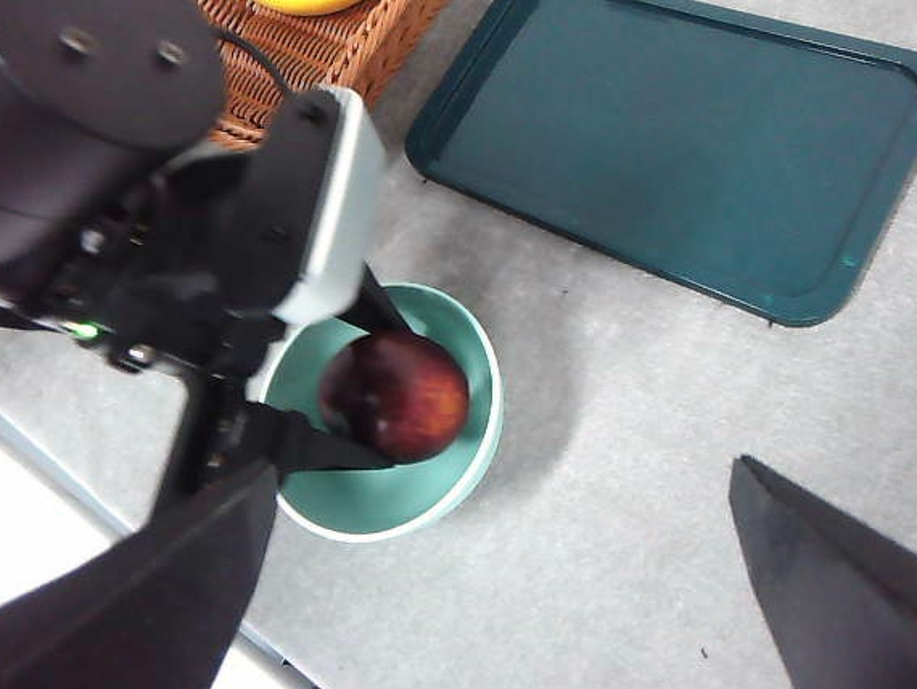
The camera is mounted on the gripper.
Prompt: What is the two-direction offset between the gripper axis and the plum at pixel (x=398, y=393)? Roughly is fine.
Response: 4 centimetres left, 7 centimetres down.

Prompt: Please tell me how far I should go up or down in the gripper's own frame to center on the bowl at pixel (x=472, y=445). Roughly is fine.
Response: 12 centimetres down.

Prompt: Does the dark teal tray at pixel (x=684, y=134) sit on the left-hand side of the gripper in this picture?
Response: No.

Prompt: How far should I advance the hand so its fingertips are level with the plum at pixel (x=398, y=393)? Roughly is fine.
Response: About 17 centimetres.

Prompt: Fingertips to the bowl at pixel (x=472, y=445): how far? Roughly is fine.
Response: About 23 centimetres.

